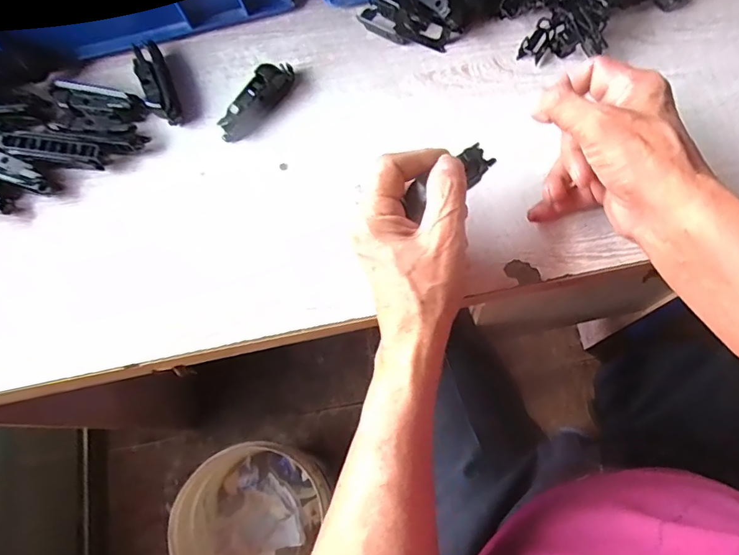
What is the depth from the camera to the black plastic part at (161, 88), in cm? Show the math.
Opposite edges: (145, 42), (172, 125)
Physical size across the line of sight ≈ 7.2 cm
Size in the image = √((172 − 145)² + (125 − 42)²) = 87 px
Focal length ≈ 480 px
Depth = focal length × physical size / size in the image = 480 × 7.2 / 87 = 39.7 cm
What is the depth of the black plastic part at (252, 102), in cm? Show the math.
Opposite edges: (286, 63), (225, 141)
Physical size across the line of sight ≈ 8.0 cm
Size in the image = √((286 − 225)² + (141 − 63)²) = 99 px
Depth = focal length × physical size / size in the image = 480 × 8.0 / 99 = 38.8 cm
